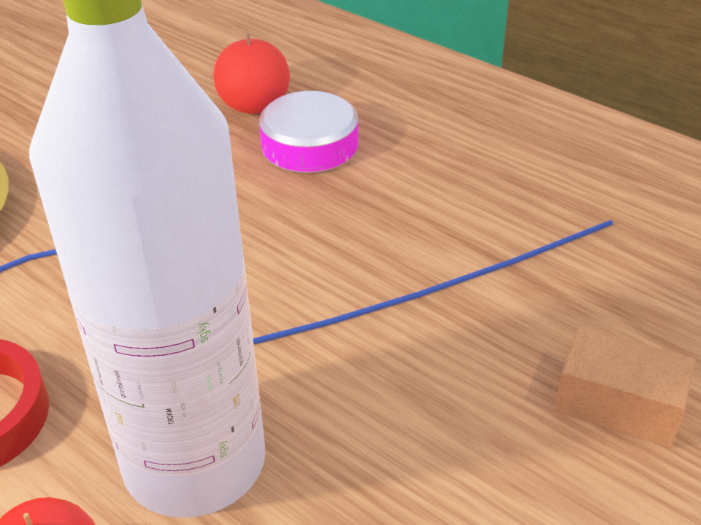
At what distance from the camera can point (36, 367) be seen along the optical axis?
1.941ft

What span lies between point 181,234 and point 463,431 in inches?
10.10

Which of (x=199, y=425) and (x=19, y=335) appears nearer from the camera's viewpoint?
(x=199, y=425)

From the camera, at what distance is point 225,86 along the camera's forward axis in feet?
2.705

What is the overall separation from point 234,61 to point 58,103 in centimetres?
45.1

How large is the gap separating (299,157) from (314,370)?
222mm

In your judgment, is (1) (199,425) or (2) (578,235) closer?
(1) (199,425)

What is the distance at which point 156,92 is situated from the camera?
379 mm

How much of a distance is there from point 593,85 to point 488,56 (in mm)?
440

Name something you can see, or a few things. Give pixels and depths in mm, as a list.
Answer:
- can (309, 132): 773 mm

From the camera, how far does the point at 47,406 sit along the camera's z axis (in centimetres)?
59.4

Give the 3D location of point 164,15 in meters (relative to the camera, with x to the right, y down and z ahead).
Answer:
(-0.203, -0.271, 1.013)

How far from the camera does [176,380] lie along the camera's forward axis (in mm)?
459

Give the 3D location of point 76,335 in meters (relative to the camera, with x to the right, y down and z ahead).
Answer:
(-0.192, 0.051, 0.647)

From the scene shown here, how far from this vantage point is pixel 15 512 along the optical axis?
0.478m

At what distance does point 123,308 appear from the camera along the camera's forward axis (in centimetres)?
42.4

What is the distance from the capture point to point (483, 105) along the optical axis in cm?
86.8

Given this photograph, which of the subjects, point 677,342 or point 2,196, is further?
point 2,196
